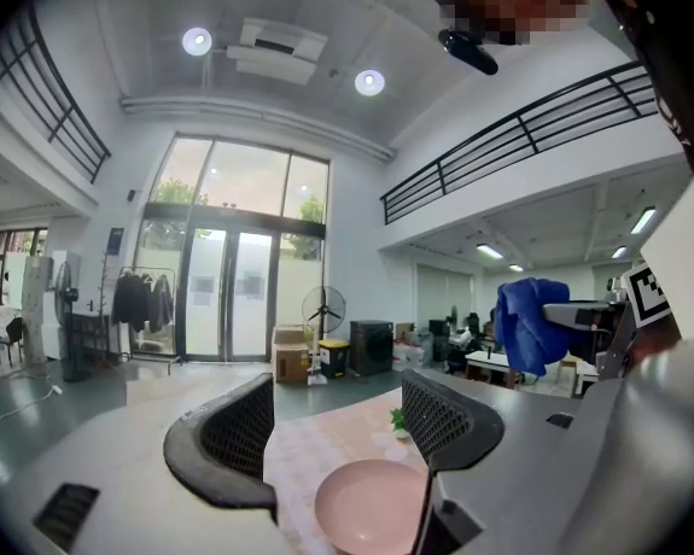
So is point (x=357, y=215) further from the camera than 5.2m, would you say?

no

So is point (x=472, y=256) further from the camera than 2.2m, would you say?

yes

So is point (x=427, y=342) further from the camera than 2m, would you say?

yes

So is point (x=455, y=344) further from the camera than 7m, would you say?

no

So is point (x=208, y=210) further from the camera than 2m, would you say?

yes

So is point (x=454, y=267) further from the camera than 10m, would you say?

no

